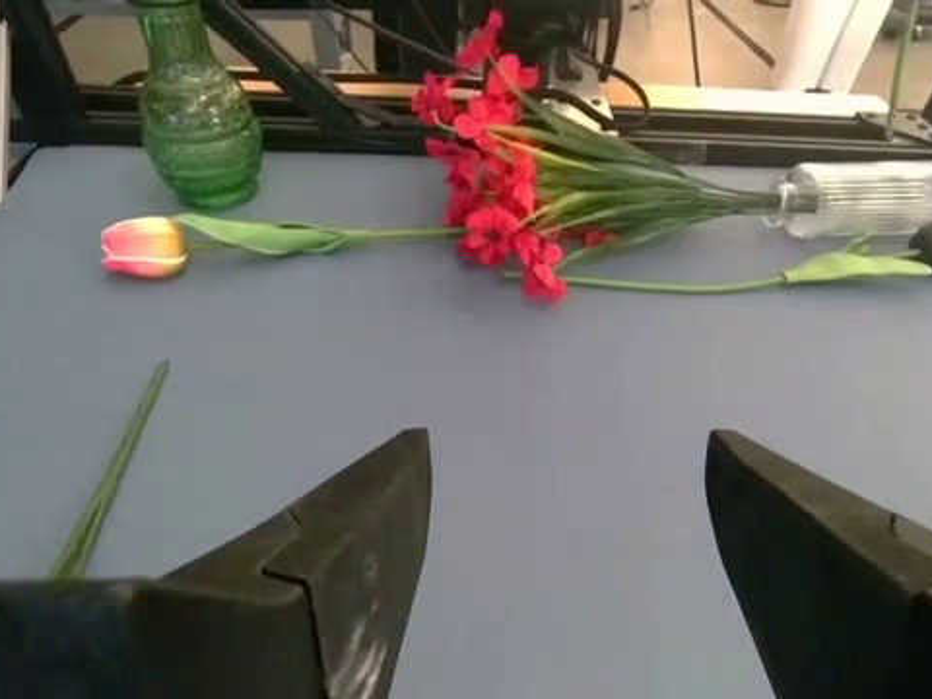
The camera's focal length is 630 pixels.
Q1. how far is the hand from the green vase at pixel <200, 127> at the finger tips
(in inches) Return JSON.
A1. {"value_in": 15}

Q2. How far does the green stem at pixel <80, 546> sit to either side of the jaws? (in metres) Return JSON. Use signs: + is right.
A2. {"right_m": -0.19}

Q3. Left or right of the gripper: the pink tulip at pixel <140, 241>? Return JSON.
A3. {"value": "left"}

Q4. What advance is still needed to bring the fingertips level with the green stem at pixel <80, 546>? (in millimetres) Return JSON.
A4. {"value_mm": 112}

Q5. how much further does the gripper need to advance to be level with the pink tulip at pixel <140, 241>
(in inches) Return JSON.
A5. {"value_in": 10}

